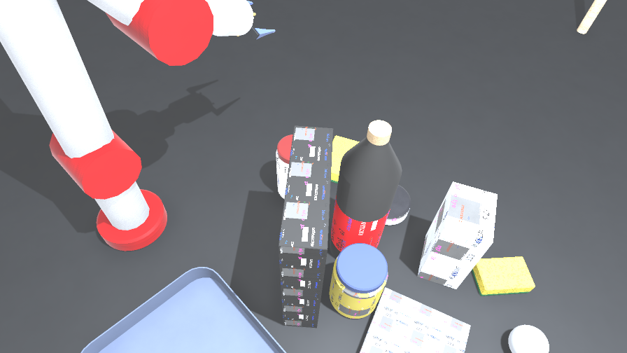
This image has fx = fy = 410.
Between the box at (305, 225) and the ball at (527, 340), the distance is 41 centimeters.
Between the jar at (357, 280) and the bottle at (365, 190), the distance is 14 centimeters.
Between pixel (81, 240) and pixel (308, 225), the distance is 51 centimeters.
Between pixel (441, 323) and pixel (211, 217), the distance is 45 centimeters.
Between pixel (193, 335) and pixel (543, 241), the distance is 66 centimeters.
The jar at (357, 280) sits 60 centimeters from the camera.
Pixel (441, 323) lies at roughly 66 centimeters from the camera.
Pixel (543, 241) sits 79 centimeters from the camera.
